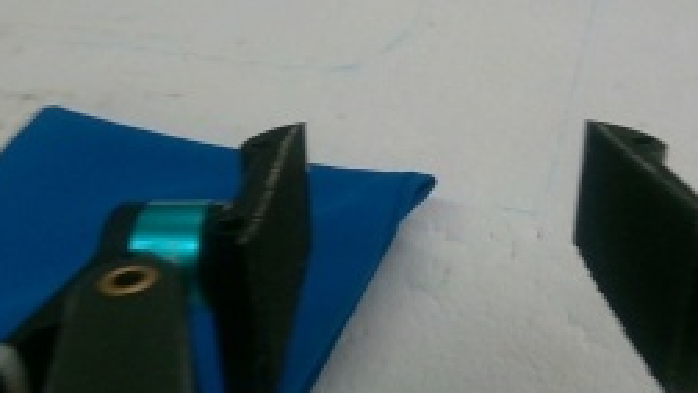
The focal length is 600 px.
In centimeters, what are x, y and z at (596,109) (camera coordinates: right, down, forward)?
(8.6, -3.0, 20.3)

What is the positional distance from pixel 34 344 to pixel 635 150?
0.288ft

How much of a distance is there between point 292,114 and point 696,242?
178 mm

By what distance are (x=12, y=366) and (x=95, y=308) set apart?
13 mm

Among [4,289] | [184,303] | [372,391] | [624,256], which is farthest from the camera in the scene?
[4,289]

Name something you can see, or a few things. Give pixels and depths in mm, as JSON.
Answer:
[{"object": "folded blue cloth", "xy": [6, 217], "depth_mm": 221}]

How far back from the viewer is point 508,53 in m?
0.231

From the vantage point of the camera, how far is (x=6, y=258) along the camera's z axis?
210 millimetres

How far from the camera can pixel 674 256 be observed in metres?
0.079

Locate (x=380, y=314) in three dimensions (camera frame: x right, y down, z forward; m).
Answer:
(0.009, 0.034, 0.174)

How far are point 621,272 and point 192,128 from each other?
186mm

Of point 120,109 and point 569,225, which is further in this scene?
point 120,109

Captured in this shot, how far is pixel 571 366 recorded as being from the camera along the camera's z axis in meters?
0.153

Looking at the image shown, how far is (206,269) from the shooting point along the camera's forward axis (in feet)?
0.271

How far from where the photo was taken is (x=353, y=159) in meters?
0.213

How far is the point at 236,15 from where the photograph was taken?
28.8 centimetres

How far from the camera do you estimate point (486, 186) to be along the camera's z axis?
0.634ft

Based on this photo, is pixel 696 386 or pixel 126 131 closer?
pixel 696 386
